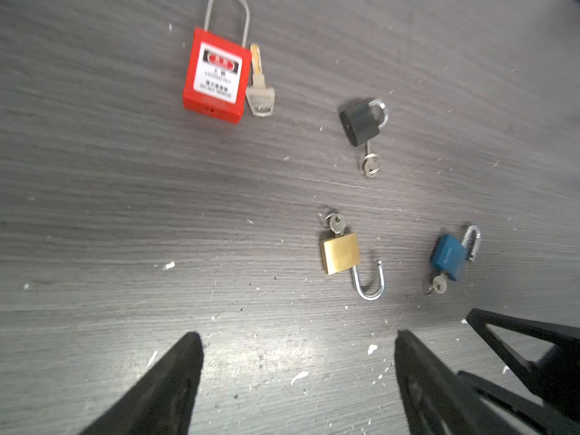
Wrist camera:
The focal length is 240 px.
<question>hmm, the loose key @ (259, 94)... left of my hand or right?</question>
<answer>In the photo, the loose key @ (259, 94) is found to the left of the gripper.</answer>
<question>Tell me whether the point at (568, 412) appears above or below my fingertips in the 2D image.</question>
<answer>In the 2D image, the point at (568, 412) is below the fingertips.</answer>
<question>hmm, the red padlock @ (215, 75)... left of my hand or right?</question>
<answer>In the photo, the red padlock @ (215, 75) is found to the left of the gripper.</answer>
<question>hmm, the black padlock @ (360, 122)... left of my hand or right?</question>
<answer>In the photo, the black padlock @ (360, 122) is found to the right of the gripper.</answer>
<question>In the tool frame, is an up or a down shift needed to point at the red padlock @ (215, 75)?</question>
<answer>For pointing at the red padlock @ (215, 75), the required vertical shift in the gripper's own frame is up.</answer>
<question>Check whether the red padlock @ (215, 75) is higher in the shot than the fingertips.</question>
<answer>Yes.</answer>
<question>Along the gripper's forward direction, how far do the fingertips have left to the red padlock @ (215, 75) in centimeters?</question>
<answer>Moving straight along its axis, the tool tip reaches the level of the red padlock @ (215, 75) after 12.2 cm.</answer>
